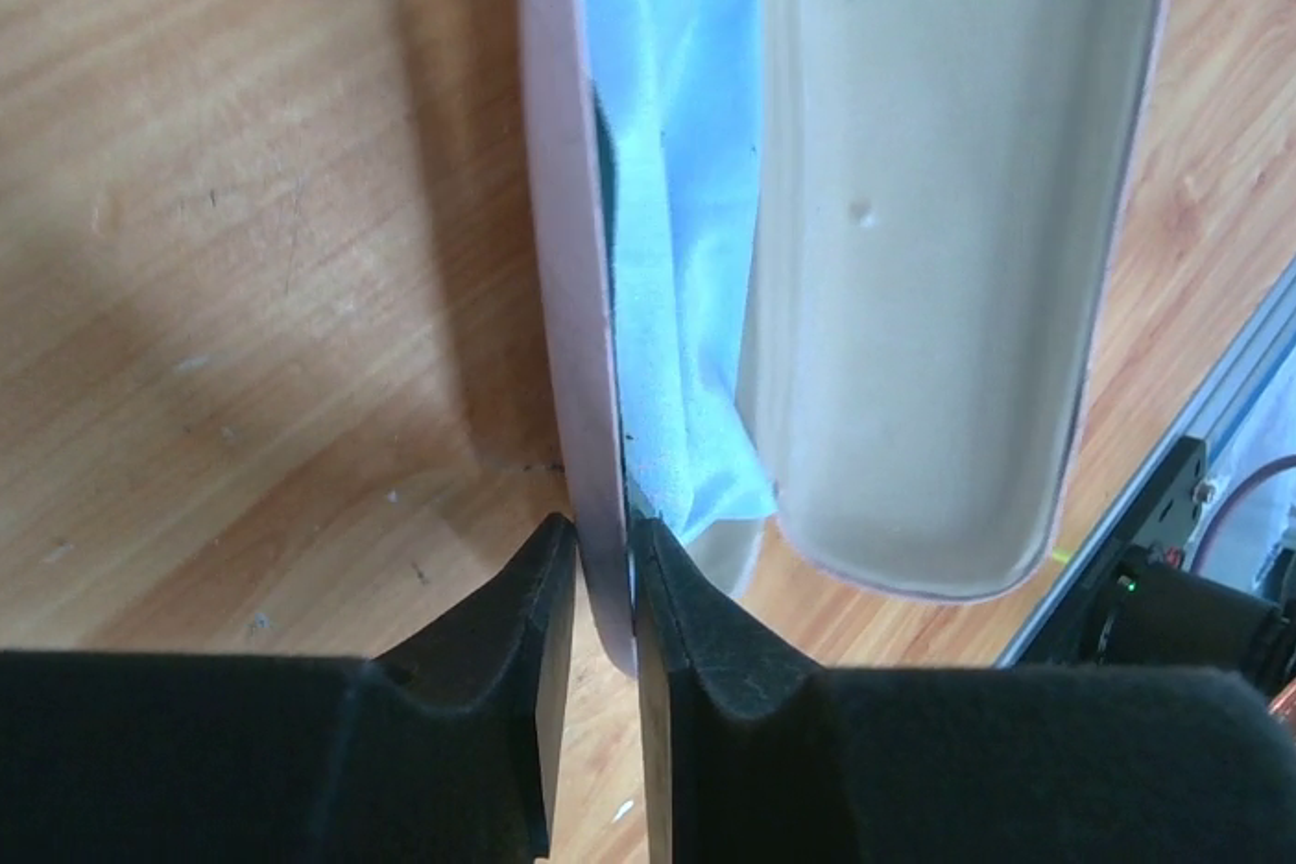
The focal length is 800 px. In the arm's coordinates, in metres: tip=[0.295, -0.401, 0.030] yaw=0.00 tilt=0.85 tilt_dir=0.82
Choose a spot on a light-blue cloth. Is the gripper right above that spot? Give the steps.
Light-blue cloth: at (672, 24)
Where the gripper would land: (550, 498)
Error right in the picture ≈ 0.018 m
Error up in the picture ≈ 0.088 m
Picture right, in the arm's axes = (cos(yaw), sin(yaw)) = (cos(0.00), sin(0.00)) = (1.000, 0.000)
Picture up, in the arm's axes = (-sin(yaw), cos(yaw)) = (0.000, 1.000)
Move = error right × picture right + error up × picture up = 0.018 × (1.000, 0.000) + 0.088 × (0.000, 1.000) = (0.018, 0.088) m
New position = tip + move = (0.295, -0.401) + (0.018, 0.088) = (0.313, -0.313) m
Length of the move = √(0.018² + 0.088²) = 0.090 m
Lined up (within 0.02 m)? 0.090 ≥ 0.02, so no
